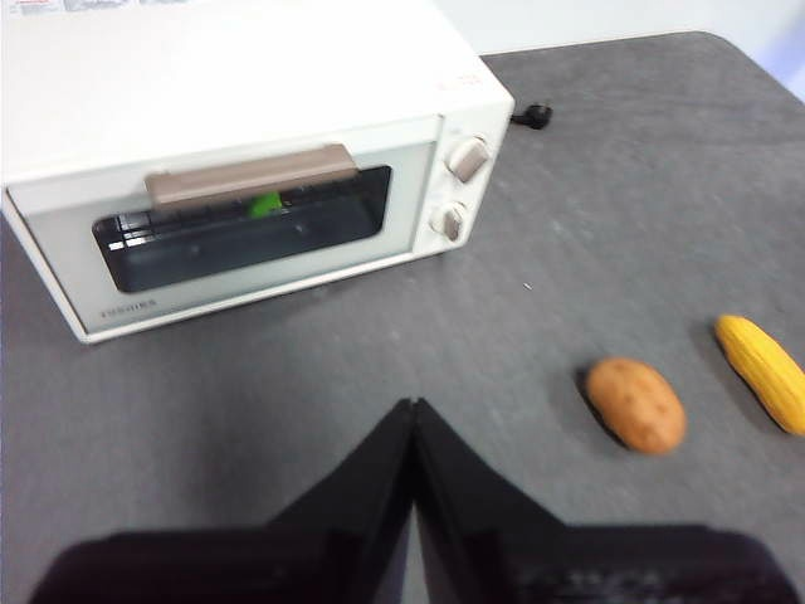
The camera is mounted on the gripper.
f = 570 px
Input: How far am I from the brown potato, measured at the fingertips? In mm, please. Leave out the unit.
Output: 411
